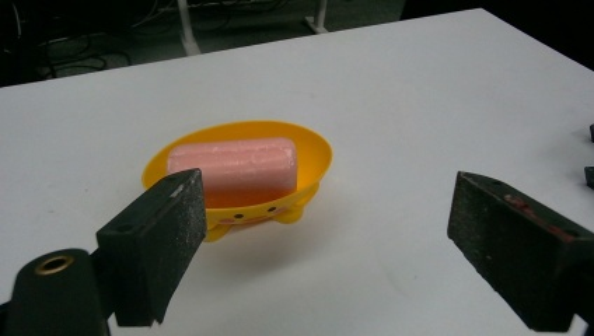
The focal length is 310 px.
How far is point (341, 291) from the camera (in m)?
0.213
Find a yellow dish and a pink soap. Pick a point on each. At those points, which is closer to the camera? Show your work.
Yellow dish: pixel (280, 210), depth ~ 20.4 cm
Pink soap: pixel (248, 167), depth ~ 17.7 cm
Depths: 17.7 < 20.4
Closer to the camera: pink soap
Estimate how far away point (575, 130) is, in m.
0.350
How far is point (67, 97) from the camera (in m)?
0.314
